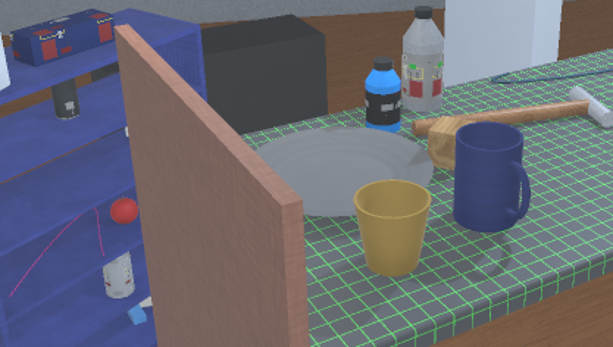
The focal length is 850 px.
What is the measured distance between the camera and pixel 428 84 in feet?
4.45

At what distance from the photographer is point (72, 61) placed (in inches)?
74.74

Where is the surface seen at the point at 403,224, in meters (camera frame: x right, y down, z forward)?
(0.106, 0.056, 0.936)

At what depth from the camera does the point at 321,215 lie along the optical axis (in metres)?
1.06

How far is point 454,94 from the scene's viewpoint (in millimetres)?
1436

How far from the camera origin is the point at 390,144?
4.080ft

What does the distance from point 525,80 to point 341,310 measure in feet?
2.33

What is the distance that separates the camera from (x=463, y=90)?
4.761 feet

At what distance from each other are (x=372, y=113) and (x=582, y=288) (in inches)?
53.18

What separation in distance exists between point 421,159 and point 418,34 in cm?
24.3

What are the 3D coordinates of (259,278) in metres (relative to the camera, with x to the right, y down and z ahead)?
(-0.044, 0.101, 0.850)

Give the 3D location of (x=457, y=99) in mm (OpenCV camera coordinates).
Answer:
(254, -124, 1418)

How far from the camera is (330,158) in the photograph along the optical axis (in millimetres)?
1240

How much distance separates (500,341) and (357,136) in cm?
114.6

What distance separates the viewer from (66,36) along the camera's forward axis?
190.5cm

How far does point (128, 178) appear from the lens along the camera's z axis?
81.88 inches
